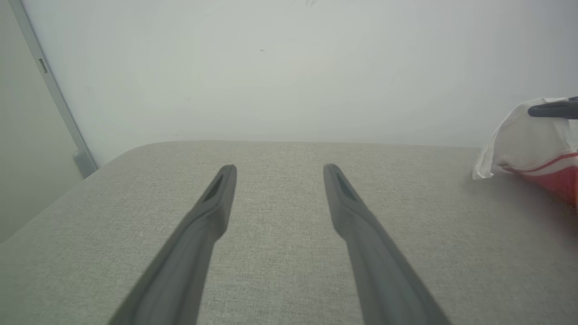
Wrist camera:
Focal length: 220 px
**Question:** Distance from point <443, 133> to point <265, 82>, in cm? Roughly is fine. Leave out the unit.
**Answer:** 49

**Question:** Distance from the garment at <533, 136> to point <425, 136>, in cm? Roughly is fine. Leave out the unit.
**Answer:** 38

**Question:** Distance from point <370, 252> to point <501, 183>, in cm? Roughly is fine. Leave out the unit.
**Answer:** 38

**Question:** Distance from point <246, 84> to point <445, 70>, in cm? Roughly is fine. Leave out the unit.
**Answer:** 48

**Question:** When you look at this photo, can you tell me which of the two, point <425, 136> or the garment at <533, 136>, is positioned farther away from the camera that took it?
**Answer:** point <425, 136>

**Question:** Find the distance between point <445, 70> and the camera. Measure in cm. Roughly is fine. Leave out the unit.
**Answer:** 51

